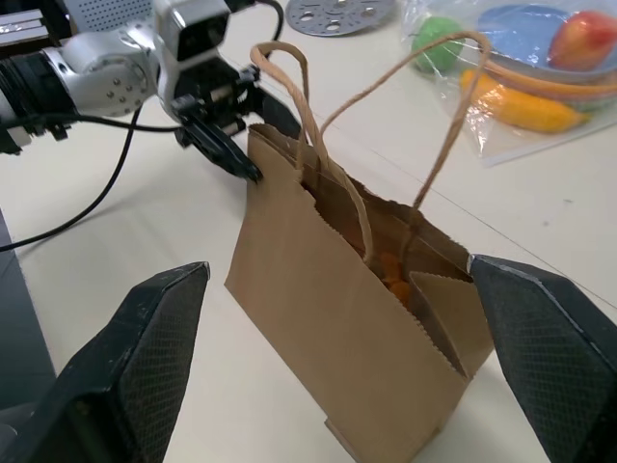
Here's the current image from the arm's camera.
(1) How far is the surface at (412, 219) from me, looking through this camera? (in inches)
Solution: Depth: 6.8 inches.
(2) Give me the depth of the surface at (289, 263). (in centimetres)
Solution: I'd estimate 24.0 centimetres.
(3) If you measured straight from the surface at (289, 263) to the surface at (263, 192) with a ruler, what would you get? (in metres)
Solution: They're about 0.049 metres apart.
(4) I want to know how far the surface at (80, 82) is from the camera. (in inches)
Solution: I'd say 11.1 inches.
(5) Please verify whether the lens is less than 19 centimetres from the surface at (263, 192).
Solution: no
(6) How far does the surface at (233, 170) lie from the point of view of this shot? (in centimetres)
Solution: 25.5 centimetres or so.
